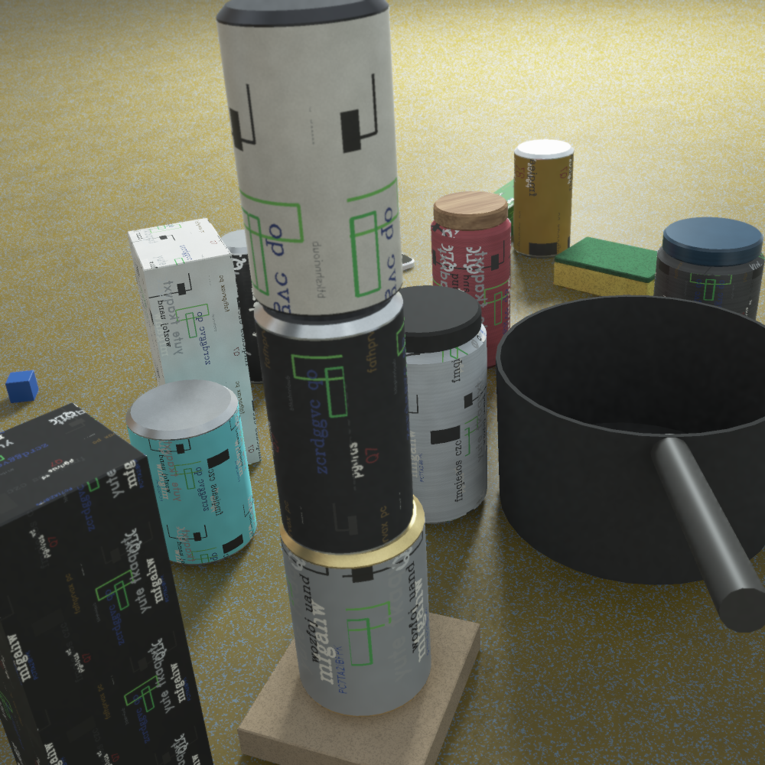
Quick one: depth of the sponge at 606,268?
=> It's 38.4 inches away.
what depth is the can at 362,622 at
=> That's 18.4 inches.
From this vantage point, how far off is the jar at 446,400?
=> It's roughly 24.5 inches from the lens.
Depth to the spot at 373,504, please.
=> The camera is 17.1 inches from the spot at 373,504.
Kindly provide the distance between the jar at 446,400 and the can at 362,622.
=> Just about 7.7 inches.
Find the distance between the spot at 35,487 and the camera.
=> Estimated at 15.2 inches.
Tell me the distance between the camera and the spot at 398,579.
=> Its depth is about 18.2 inches.
Next, the distance between the spot at 83,538 and the sponge at 606,268.
=> Around 27.7 inches.
